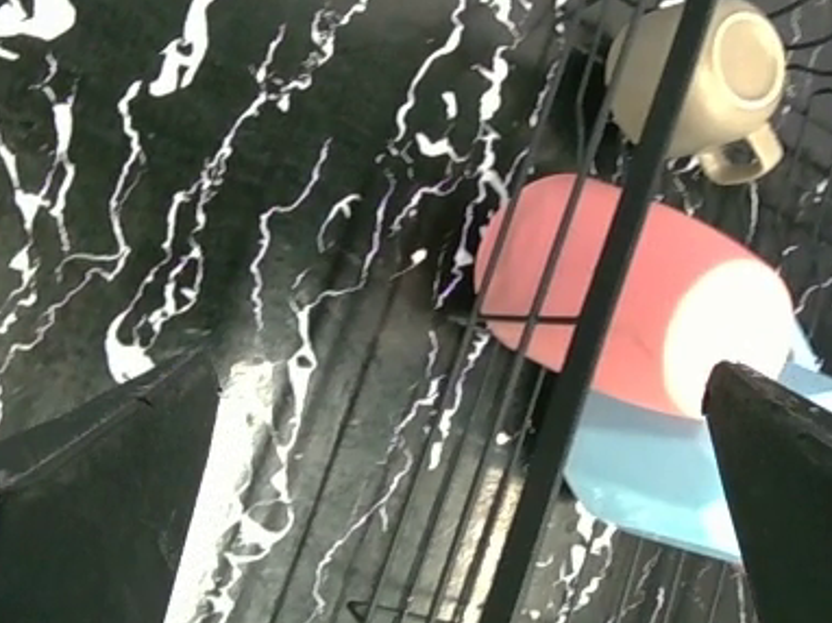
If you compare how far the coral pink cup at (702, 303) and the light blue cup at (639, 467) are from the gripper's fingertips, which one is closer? the coral pink cup
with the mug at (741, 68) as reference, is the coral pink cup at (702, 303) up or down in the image down
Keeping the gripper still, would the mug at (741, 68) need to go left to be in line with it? yes
